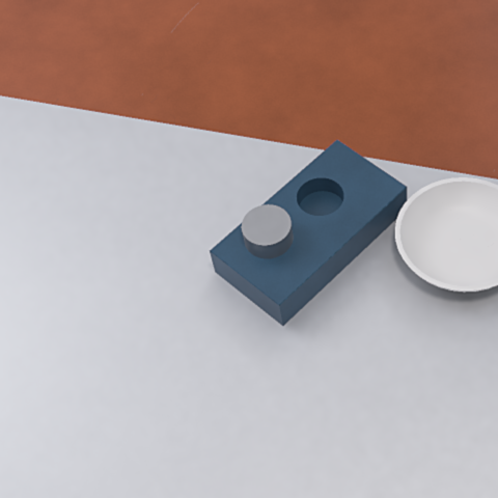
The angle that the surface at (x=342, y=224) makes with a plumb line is 90 deg.
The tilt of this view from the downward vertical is 35 deg.
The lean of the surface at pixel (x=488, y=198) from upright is 39 deg.
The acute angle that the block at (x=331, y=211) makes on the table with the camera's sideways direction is 45 deg.
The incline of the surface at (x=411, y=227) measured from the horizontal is 47 deg.
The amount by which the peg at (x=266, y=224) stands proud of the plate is 14 millimeters.
